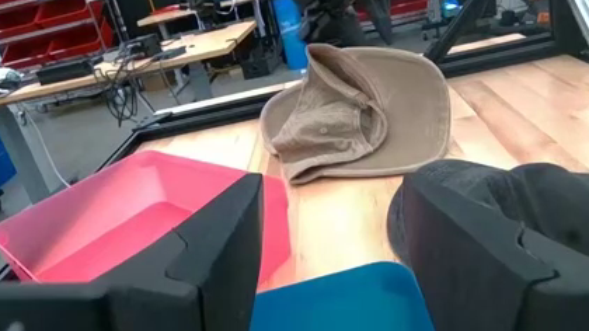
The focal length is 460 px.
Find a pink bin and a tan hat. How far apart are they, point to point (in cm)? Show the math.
Pink bin: pixel (70, 237), depth ≈ 49.8 cm
Tan hat: pixel (356, 122), depth ≈ 53.6 cm
Difference across the image ≈ 34.4 cm
Depth difference = 53.6 - 49.8 = 3.8 cm
Straight-line distance = √(difference across the image² + depth difference²) = √(34.4² + 3.8²) = 34.6 cm
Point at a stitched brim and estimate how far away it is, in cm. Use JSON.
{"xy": [413, 90], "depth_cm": 53.6}
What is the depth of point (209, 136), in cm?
75.7
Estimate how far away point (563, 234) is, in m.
0.305
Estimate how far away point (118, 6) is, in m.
4.327
